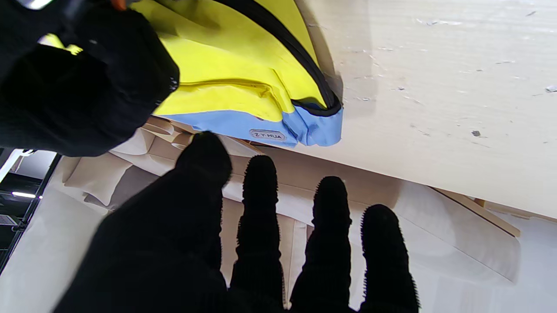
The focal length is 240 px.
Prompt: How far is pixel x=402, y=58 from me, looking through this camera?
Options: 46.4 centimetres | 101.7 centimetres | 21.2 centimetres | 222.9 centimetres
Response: 21.2 centimetres

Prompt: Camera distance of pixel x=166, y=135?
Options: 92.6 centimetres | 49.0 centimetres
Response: 92.6 centimetres

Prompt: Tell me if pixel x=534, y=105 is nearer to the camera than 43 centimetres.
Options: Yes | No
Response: Yes

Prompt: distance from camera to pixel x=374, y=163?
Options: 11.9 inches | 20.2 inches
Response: 20.2 inches

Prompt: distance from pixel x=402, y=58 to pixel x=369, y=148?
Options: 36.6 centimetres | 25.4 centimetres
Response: 25.4 centimetres

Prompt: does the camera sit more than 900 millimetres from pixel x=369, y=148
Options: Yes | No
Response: No

